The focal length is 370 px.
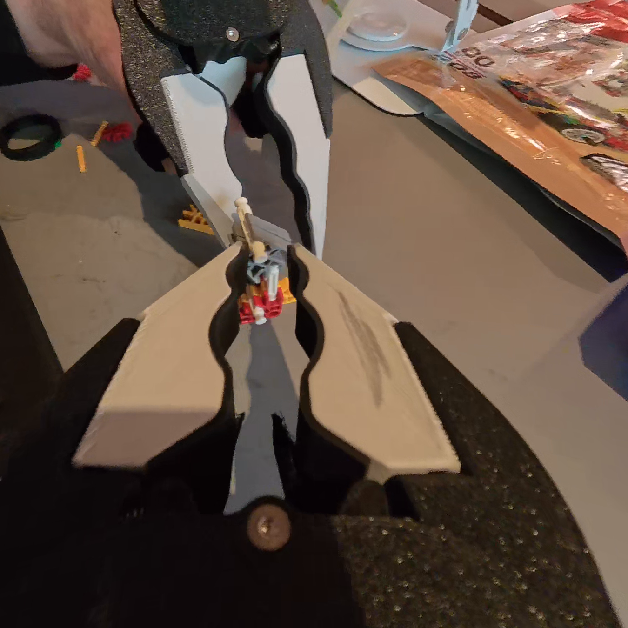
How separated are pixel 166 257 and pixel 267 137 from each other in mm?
132

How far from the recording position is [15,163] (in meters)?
0.239

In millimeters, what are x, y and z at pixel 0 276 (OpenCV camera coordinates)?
(-175, -22, 187)

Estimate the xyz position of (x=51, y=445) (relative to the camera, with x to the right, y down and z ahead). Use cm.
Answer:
(-4.6, 2.3, 6.2)

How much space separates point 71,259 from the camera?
0.213 metres

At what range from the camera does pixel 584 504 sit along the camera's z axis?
0.197 meters

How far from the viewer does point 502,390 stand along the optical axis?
8.51 inches

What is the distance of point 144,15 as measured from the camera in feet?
0.445

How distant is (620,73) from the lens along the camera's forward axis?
14.08 inches

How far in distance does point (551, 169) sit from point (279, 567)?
30.2 centimetres

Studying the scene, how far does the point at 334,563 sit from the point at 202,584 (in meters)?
0.017

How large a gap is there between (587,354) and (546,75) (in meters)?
0.275

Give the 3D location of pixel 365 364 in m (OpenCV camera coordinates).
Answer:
(0.010, 0.010, 0.086)

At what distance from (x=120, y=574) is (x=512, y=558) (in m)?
0.053

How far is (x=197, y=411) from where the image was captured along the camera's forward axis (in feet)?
0.233

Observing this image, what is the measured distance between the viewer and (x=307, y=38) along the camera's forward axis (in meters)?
0.171

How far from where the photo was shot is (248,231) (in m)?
0.157

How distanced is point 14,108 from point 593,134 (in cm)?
46.0
